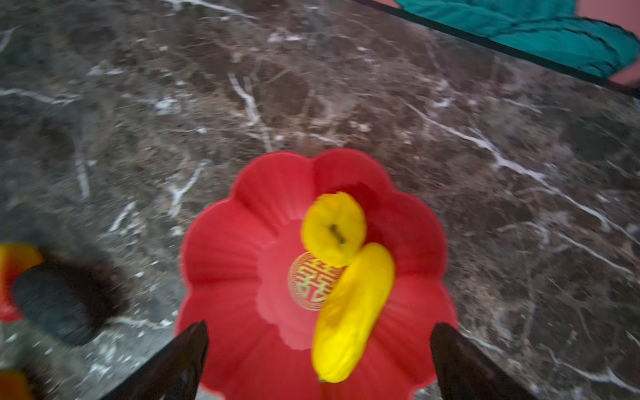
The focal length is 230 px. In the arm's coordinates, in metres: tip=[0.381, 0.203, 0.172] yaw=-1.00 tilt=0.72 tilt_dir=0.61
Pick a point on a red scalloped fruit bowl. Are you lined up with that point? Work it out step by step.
Red scalloped fruit bowl: at (243, 247)
Going straight down, the gripper lands at: (320, 292)
Gap right in the picture ≈ -0.083 m
Gap up in the picture ≈ 0.044 m
Picture right, in the arm's axes = (cos(yaw), sin(yaw)) = (cos(-1.00), sin(-1.00)) = (0.540, -0.841)
Picture up, in the arm's axes = (-sin(yaw), cos(yaw)) = (0.841, 0.540)
Move = gap right × picture right + gap up × picture up = -0.083 × (0.540, -0.841) + 0.044 × (0.841, 0.540) = (-0.008, 0.094) m
New position = tip + move = (0.381, 0.203) + (-0.008, 0.094) = (0.373, 0.297) m
Distance to move = √((-0.008)² + 0.094²) = 0.094 m
Lined up (within 0.02 m)? 0.094 ≥ 0.02, so no
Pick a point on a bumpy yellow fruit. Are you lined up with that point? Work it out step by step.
Bumpy yellow fruit: at (352, 307)
Going straight down, the gripper lands at: (320, 292)
Gap right in the picture ≈ 0.027 m
Gap up in the picture ≈ -0.006 m
Picture right, in the arm's axes = (cos(yaw), sin(yaw)) = (cos(-1.00), sin(-1.00)) = (0.540, -0.841)
Picture up, in the arm's axes = (-sin(yaw), cos(yaw)) = (0.841, 0.540)
Move = gap right × picture right + gap up × picture up = 0.027 × (0.540, -0.841) + (-0.006) × (0.841, 0.540) = (0.010, -0.026) m
New position = tip + move = (0.381, 0.203) + (0.010, -0.026) = (0.391, 0.177) m
Distance to move = √(0.010² + (-0.026)²) = 0.028 m
Lined up (within 0.02 m)? 0.028 ≥ 0.02, so no
